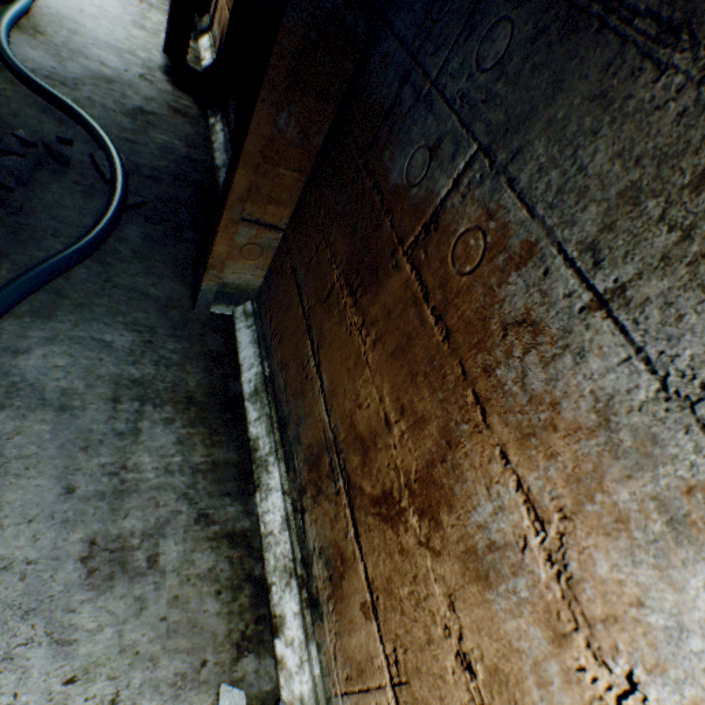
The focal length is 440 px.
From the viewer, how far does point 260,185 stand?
6.45 feet

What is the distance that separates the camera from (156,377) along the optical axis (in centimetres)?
208

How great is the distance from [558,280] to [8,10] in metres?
4.50

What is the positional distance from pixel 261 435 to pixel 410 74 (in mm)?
1533

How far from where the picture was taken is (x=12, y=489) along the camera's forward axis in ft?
5.08

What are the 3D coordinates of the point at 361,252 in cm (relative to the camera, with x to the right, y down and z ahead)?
(3, -34, 151)

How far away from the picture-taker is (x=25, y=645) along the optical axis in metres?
1.31

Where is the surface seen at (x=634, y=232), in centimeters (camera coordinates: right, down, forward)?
(47, -20, 72)

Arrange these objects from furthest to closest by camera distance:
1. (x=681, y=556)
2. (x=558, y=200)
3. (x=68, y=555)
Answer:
1. (x=68, y=555)
2. (x=558, y=200)
3. (x=681, y=556)

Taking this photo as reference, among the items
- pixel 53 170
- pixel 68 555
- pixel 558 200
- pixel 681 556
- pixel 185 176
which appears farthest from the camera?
pixel 185 176

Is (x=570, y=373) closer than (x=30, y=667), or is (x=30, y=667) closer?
(x=570, y=373)

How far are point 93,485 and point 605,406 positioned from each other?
69.0 inches

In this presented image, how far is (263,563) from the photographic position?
1.76m

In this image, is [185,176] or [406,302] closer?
[406,302]

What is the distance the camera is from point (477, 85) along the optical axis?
3.58 ft

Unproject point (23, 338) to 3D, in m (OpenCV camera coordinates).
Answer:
(-1.42, -0.06, 1.91)

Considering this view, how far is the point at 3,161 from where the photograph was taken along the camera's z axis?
2403 mm

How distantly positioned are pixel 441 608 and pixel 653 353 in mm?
734

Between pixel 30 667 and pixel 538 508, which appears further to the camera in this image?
pixel 30 667

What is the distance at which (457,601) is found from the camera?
0.97 meters

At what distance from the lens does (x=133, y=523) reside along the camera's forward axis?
1650mm

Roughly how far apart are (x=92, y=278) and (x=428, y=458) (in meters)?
2.03

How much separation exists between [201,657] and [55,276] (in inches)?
70.5
